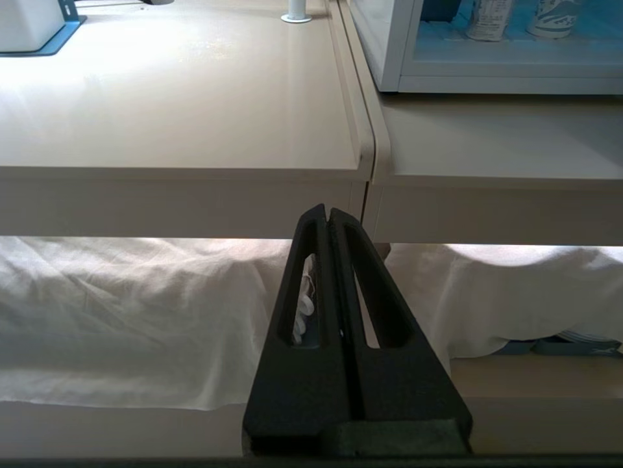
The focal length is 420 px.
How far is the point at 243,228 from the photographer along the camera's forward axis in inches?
18.71

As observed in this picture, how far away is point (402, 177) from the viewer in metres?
0.429

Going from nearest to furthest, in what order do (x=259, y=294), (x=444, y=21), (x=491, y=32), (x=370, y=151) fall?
(x=370, y=151), (x=491, y=32), (x=444, y=21), (x=259, y=294)

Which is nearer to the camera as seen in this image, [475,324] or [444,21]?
[444,21]

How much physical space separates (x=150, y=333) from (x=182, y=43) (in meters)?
0.492

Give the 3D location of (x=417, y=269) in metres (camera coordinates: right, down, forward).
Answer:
(0.191, 0.065, 0.789)

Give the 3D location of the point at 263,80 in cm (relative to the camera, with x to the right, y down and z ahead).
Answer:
(-6.6, -20.8, 57.9)

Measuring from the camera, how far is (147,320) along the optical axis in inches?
28.87

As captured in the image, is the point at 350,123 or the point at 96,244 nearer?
the point at 350,123

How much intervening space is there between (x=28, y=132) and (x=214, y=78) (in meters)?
0.240

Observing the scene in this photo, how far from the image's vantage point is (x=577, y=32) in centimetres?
58.6

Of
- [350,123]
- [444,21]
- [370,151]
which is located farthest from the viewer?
[444,21]

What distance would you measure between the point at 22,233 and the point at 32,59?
0.309m

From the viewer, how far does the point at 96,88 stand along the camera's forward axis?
1.773ft

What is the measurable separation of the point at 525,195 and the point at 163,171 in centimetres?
36.7

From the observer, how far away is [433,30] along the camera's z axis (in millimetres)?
576

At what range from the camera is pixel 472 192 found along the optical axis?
17.49 inches

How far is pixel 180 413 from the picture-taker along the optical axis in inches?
31.26

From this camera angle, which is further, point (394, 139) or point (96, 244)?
point (96, 244)

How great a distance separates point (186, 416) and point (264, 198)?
0.568 m

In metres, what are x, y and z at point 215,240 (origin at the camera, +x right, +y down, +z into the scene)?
(-0.170, 0.011, 0.741)

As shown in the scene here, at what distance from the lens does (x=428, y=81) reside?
523mm

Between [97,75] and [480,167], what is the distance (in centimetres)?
50.7
